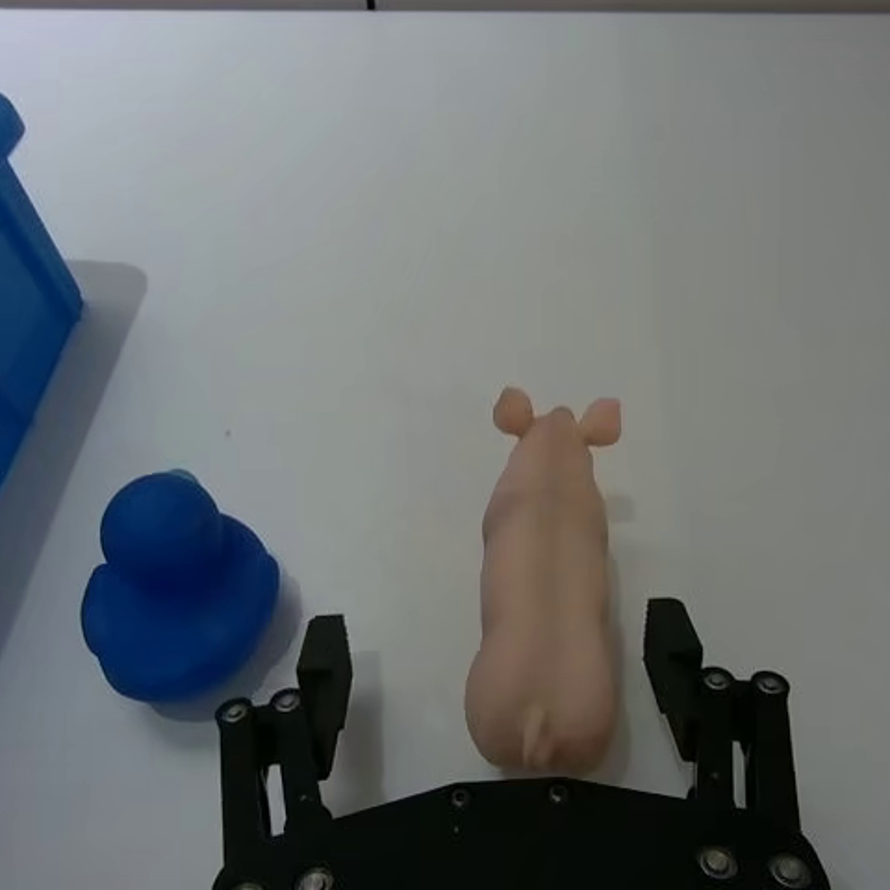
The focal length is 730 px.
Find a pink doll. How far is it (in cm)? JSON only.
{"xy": [544, 538], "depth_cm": 16.3}
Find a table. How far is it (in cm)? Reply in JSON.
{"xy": [813, 279], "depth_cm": 27.5}
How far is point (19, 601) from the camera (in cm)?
19.5
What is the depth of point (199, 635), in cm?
16.6
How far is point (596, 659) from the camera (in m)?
0.16
